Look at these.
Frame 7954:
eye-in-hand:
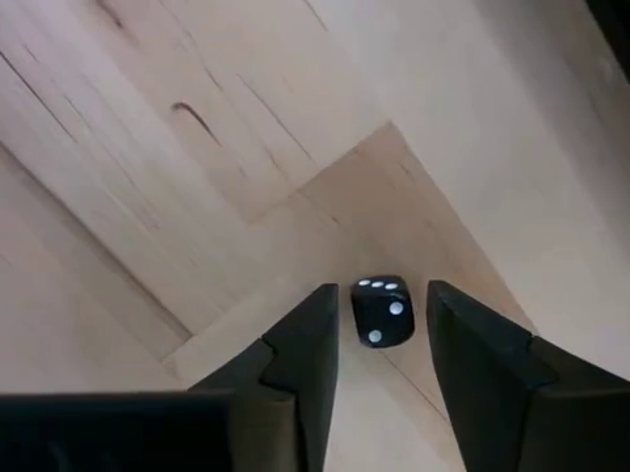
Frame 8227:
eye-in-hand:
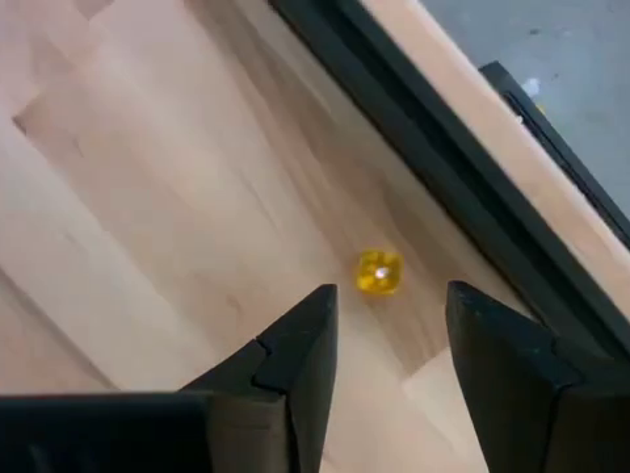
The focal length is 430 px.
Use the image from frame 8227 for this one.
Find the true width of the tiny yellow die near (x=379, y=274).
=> 16 millimetres.
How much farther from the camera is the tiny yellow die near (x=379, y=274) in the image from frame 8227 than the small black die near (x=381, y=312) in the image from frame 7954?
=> 47 millimetres.
